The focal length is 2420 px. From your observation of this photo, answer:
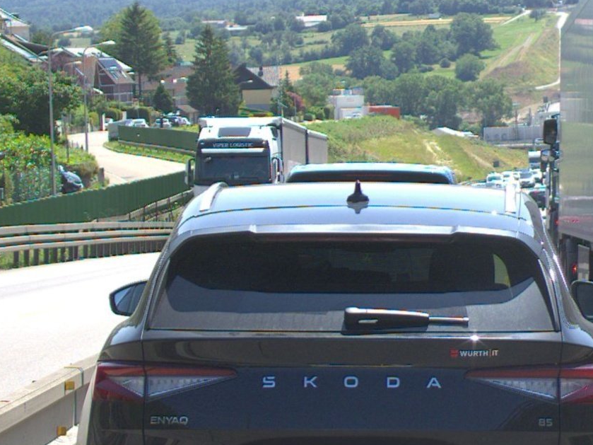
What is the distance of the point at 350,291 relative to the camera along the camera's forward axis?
7.13 metres

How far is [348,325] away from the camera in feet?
23.1

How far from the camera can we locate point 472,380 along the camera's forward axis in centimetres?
697

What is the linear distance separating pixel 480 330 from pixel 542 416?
1.07ft

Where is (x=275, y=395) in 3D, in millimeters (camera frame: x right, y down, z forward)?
(-62, 496, 6974)

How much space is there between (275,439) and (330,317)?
0.41 metres

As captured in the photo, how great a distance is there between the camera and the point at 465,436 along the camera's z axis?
6.91 metres

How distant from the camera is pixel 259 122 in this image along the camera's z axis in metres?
74.2

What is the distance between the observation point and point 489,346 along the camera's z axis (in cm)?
697

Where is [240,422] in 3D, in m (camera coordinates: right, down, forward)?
(-0.16, 0.57, 7.04)

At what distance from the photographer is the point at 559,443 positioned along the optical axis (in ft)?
22.8

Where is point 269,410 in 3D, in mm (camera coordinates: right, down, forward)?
(-78, 537, 6972)

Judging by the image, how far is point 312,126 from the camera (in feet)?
245

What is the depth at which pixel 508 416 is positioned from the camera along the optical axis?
277 inches
